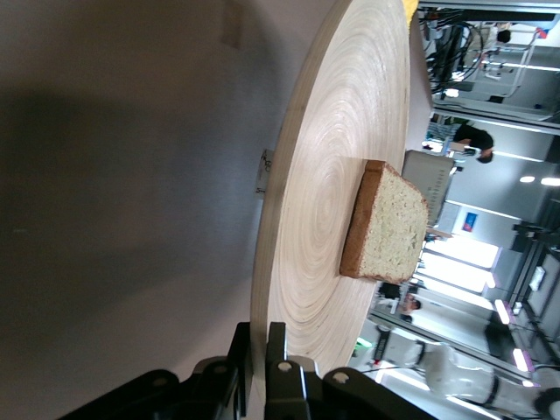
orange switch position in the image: no orange switch visible
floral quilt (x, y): not in frame
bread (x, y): (x=384, y=222)
